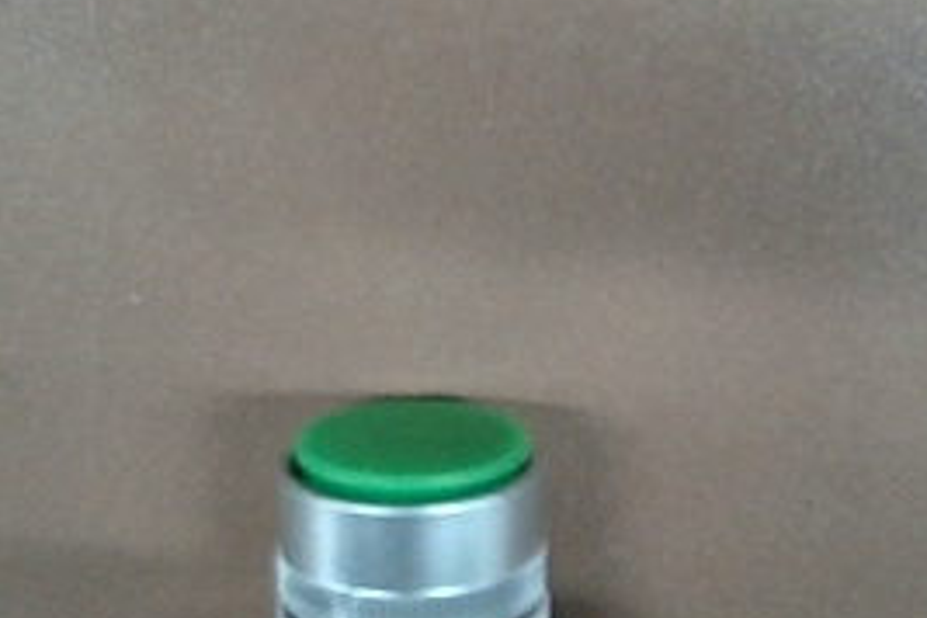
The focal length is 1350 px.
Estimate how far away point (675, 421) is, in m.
0.149
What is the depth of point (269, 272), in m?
0.143
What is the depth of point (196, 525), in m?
0.150
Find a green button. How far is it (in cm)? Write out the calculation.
Pixel: (401, 453)
Opposite edges: (293, 451), (532, 451)
Apparent span = 532 - 293 = 239 px
Real span: about 2.4 cm
Depth = focal length * real span / apparent span = 1350 * 2.4 / 239 = 13.6 cm
